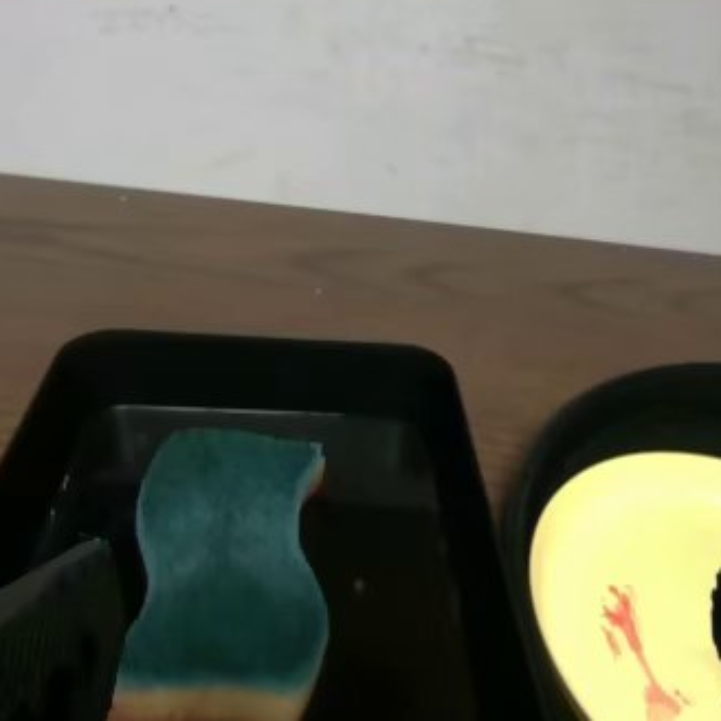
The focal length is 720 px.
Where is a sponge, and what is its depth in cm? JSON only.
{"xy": [227, 636], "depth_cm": 23.0}
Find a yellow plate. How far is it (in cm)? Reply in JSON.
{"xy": [647, 519], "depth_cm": 33.2}
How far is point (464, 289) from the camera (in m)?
0.52
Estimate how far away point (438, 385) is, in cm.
35.4
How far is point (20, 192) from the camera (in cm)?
54.4
